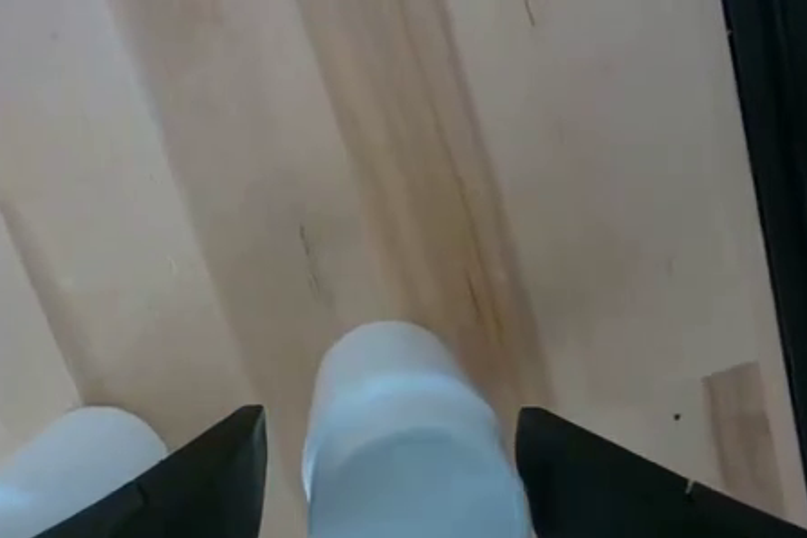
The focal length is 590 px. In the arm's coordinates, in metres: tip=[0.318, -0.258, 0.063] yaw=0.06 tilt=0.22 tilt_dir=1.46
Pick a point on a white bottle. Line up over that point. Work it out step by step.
White bottle: pixel (417, 513)
Spot straight below the gripper: (394, 433)
Gap right in the picture ≈ 0.000 m
Gap up in the picture ≈ -0.005 m
Picture right, in the arm's axes = (cos(yaw), sin(yaw)) = (cos(0.06), sin(0.06)) = (0.998, 0.060)
Picture up, in the arm's axes = (-sin(yaw), cos(yaw)) = (-0.060, 0.998)
Move = gap right * picture right + gap up * picture up = 0.000 * (0.998, 0.060) + (-0.005) * (-0.060, 0.998) = (0.000, -0.005) m
Goal = tip + move = (0.318, -0.258) + (0.000, -0.005) = (0.318, -0.263) m
Distance to move = sqrt(0.000^2 + (-0.005)^2) = 0.005 m
Lined up already (within 0.02 m)? 0.005 < 0.02, so yes
